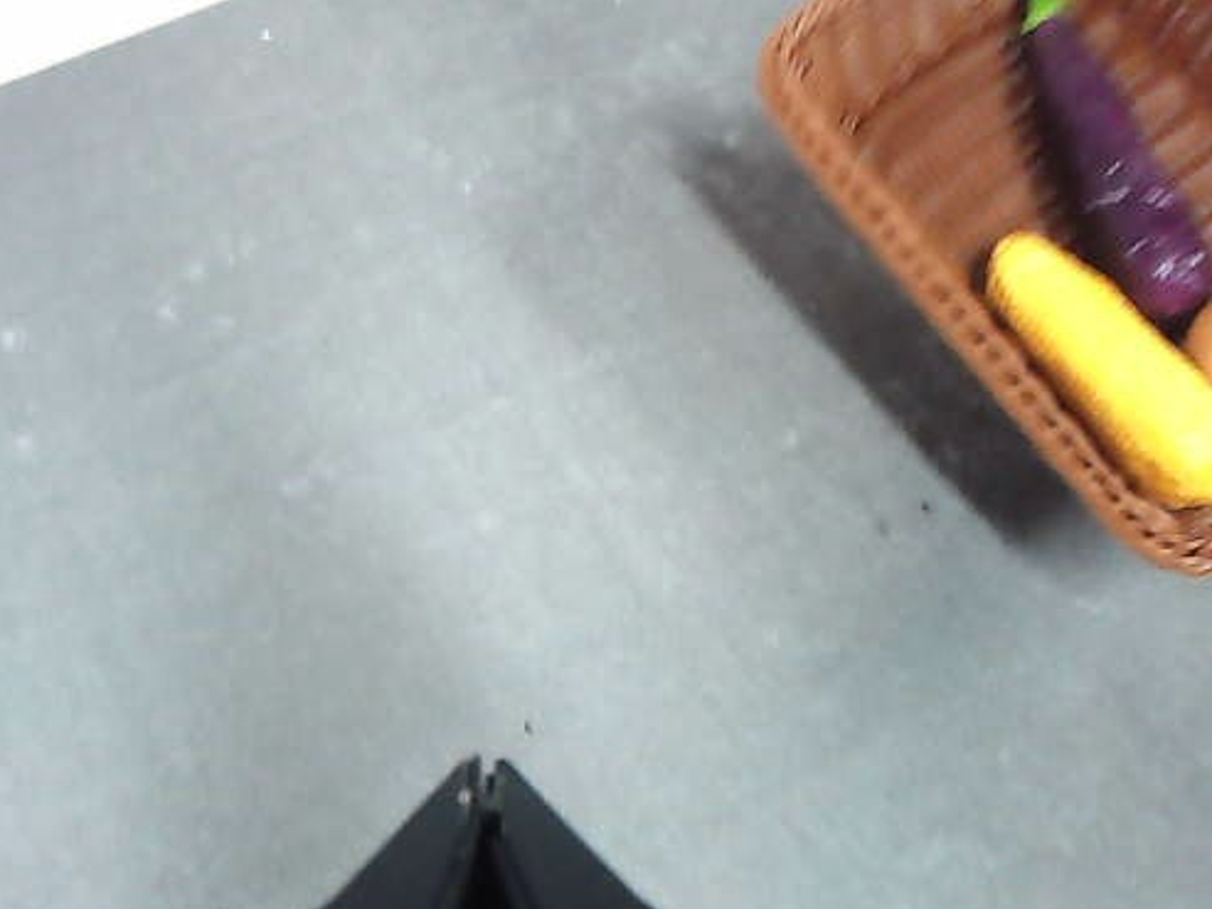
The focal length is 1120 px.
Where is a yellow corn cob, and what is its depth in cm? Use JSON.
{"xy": [1173, 434], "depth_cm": 41.9}
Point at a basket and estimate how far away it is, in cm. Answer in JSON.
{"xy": [895, 87], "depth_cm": 53.3}
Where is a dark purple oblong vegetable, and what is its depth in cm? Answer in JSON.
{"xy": [1146, 237], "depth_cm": 47.0}
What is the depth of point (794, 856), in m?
0.45
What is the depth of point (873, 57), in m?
0.52
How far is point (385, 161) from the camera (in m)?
0.66
